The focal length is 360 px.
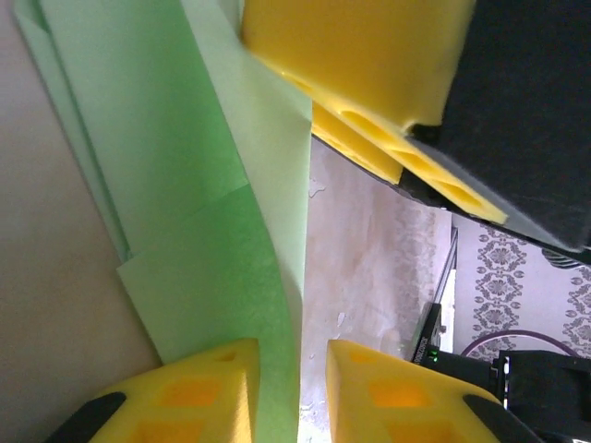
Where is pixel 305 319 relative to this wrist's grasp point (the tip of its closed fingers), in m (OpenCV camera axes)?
(0.005, 0.003, 0.050)

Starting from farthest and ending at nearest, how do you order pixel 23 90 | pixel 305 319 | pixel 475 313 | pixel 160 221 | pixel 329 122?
pixel 475 313, pixel 305 319, pixel 329 122, pixel 160 221, pixel 23 90

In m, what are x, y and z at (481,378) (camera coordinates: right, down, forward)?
(0.179, 0.144, 0.335)

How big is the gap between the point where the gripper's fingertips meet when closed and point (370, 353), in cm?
2.2

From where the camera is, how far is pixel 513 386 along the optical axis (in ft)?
1.024

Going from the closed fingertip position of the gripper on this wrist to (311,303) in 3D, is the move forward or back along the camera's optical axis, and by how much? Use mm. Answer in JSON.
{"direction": "forward", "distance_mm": 54}

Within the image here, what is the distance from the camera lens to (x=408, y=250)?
299mm

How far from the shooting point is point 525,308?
60.5 cm

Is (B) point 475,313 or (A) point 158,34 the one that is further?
(B) point 475,313

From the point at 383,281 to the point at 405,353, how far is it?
12.2cm

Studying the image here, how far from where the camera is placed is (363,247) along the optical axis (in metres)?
0.199

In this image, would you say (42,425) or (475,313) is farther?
(475,313)

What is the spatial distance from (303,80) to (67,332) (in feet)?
0.195

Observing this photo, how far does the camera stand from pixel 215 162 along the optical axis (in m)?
0.077

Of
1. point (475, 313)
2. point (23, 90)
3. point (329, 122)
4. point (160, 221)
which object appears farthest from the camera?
point (475, 313)

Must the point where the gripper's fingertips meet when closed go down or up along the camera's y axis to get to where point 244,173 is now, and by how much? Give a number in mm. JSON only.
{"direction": "up", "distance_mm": 45}

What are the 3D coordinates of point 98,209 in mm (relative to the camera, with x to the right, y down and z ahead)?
(-35, -3, 67)

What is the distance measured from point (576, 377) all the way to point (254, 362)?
0.337 metres

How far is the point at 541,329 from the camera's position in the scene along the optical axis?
603mm

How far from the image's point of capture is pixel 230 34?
0.214ft

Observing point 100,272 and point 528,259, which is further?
point 528,259

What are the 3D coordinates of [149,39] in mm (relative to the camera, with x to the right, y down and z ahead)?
(-26, -34, 67)

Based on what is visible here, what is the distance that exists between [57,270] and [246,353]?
0.041m

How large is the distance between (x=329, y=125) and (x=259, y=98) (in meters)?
0.032

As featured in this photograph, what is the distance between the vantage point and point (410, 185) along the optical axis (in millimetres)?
119

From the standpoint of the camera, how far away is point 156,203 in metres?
0.075

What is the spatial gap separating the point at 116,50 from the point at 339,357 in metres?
0.075
